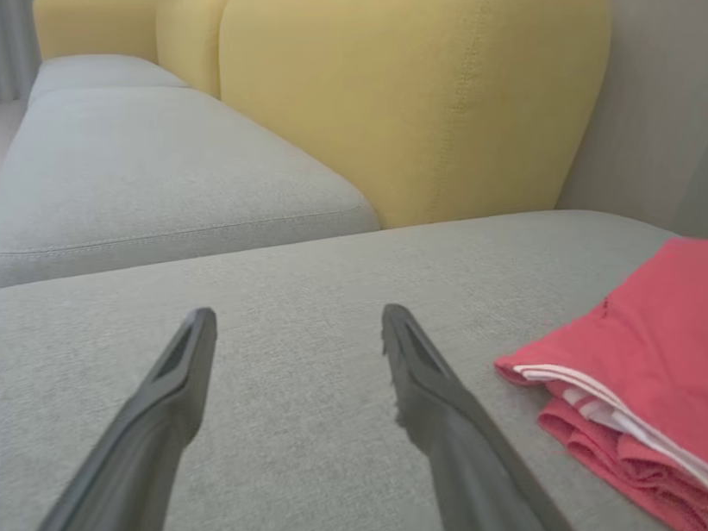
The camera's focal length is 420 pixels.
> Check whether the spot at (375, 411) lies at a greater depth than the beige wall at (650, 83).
no
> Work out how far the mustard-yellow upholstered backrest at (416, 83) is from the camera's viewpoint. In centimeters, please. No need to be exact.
62cm, roughly.
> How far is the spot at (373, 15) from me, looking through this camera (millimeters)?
685mm, roughly.
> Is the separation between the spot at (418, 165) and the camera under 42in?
yes
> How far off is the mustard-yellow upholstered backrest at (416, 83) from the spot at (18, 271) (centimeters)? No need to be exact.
That's roughly 57cm.
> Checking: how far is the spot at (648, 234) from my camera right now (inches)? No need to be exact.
It's about 22in away.
